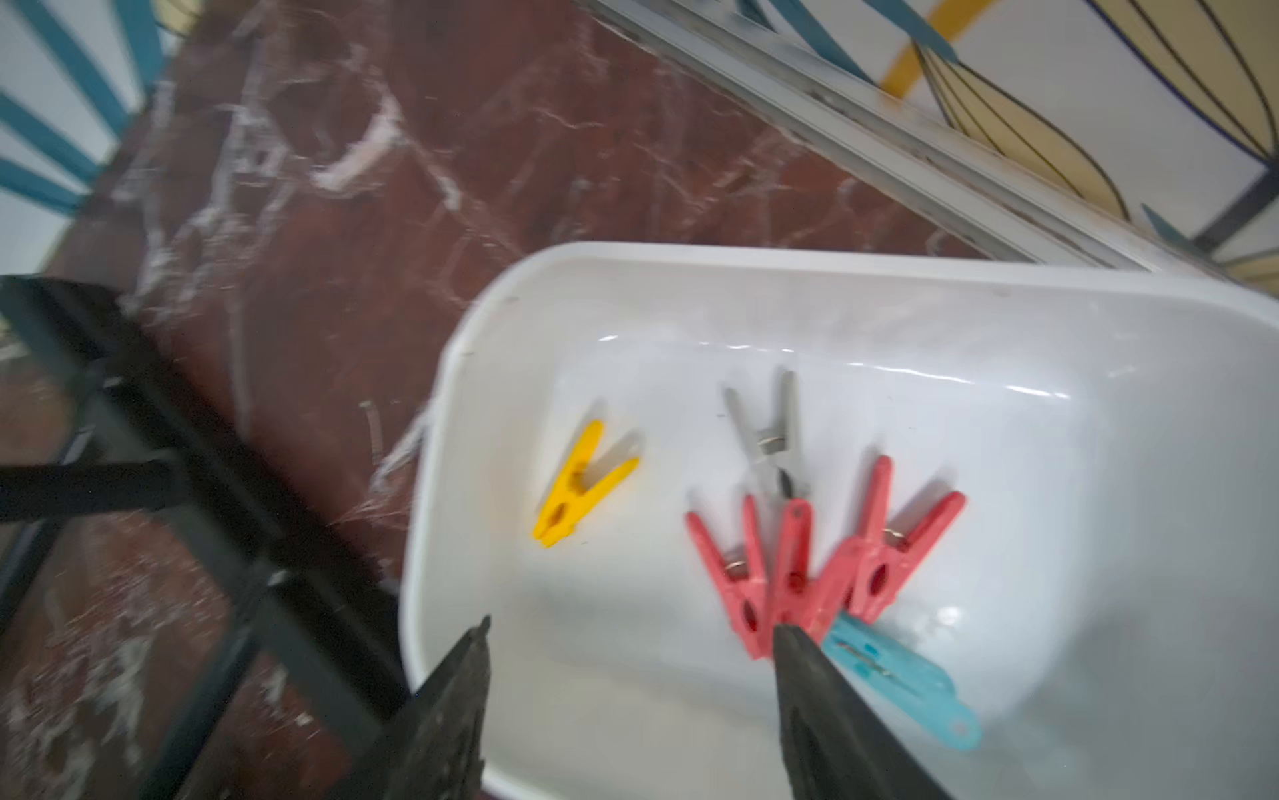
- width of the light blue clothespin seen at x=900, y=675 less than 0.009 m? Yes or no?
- No
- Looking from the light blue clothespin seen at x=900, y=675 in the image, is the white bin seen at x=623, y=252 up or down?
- Up
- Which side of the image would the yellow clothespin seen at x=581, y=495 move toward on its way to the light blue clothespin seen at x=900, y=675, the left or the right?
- Right
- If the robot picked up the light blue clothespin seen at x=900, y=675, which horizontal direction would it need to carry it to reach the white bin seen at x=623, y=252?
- Left
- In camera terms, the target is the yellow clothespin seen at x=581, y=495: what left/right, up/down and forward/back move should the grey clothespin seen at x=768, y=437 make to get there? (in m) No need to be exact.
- Left 0.08 m / down 0.02 m / forward 0.01 m
